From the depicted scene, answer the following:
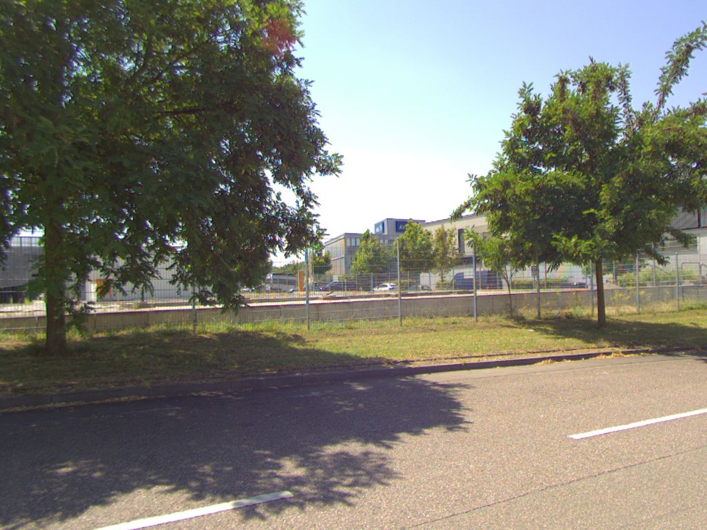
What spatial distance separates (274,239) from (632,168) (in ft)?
27.7

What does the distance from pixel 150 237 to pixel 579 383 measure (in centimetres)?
676

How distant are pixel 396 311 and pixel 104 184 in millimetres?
7876

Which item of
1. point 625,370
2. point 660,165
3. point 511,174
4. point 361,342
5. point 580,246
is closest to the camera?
point 625,370

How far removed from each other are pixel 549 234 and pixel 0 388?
1224cm

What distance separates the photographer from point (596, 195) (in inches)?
479

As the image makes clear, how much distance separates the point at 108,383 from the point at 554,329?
36.0 feet

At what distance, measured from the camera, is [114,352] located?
9.22 m

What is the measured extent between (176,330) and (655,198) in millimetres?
13007

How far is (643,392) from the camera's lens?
7.59 metres

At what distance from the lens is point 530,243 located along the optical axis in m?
13.3

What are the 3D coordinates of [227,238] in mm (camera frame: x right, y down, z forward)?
(-2031, -410, 8925)

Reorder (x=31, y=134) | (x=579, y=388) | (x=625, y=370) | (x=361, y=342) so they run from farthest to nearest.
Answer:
(x=361, y=342) > (x=625, y=370) > (x=579, y=388) > (x=31, y=134)

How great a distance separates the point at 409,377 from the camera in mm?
8548

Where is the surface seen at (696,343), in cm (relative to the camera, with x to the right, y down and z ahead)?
(813, 179, 1247)

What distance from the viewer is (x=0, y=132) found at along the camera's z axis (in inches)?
235

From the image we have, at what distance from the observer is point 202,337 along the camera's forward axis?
10988 mm

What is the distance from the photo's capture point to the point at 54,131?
5.91 meters

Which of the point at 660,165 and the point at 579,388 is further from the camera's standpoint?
the point at 660,165

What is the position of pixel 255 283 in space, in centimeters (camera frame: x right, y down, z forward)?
(-162, 29, 912)

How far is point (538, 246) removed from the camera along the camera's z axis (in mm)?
13619

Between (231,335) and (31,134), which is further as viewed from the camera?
(231,335)

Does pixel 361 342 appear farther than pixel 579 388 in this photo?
Yes
